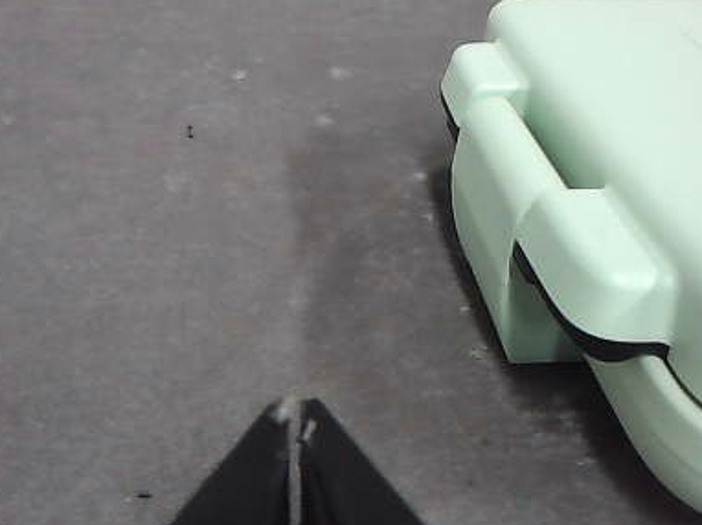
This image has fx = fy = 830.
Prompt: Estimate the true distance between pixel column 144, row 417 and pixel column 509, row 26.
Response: 22.2 cm

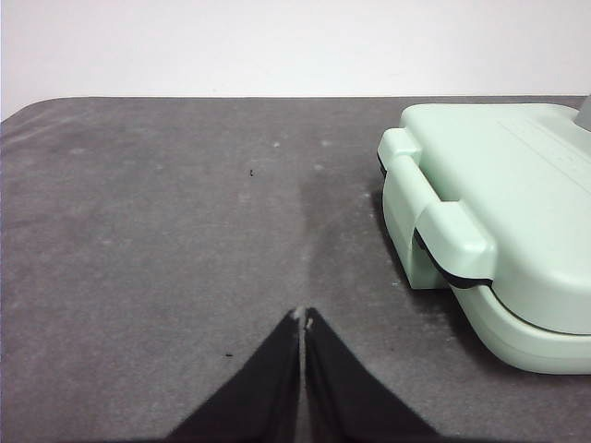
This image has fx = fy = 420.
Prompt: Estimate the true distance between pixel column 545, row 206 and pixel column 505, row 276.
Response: 5.5 cm

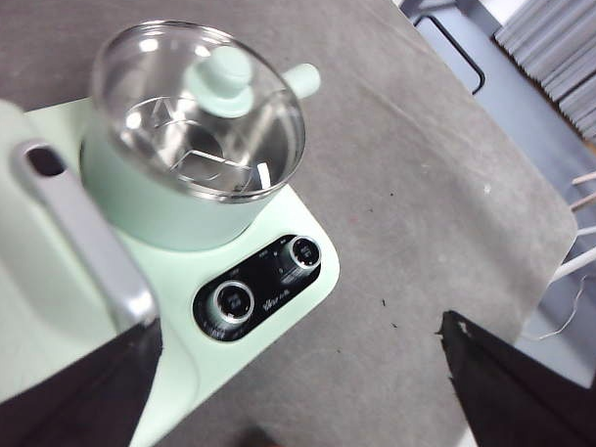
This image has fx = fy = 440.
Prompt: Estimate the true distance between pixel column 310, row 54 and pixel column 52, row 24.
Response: 34.1 cm

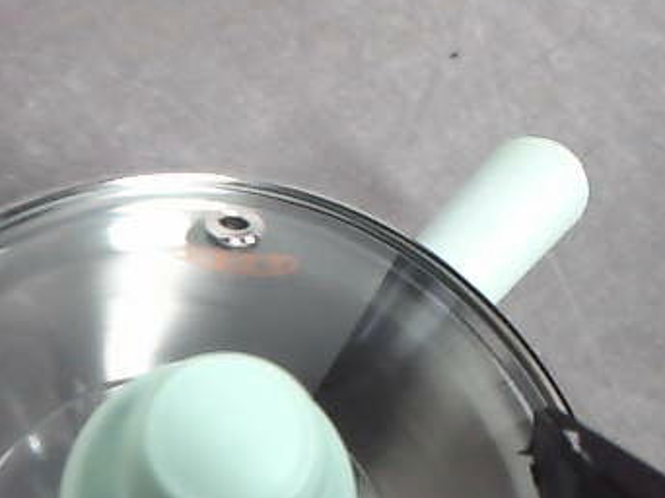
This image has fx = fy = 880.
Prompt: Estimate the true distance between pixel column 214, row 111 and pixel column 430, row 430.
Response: 23.8 cm

